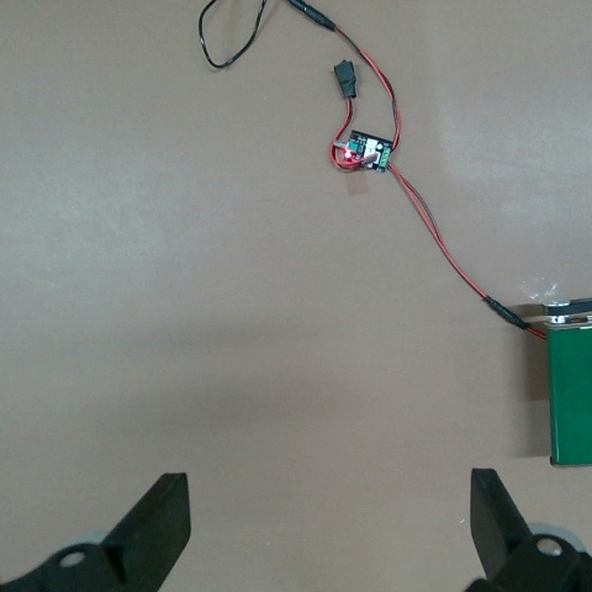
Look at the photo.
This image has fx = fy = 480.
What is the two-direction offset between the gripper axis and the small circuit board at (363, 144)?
1.0 centimeters to the right / 20.5 centimeters up

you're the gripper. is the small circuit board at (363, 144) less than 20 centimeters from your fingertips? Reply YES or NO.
NO

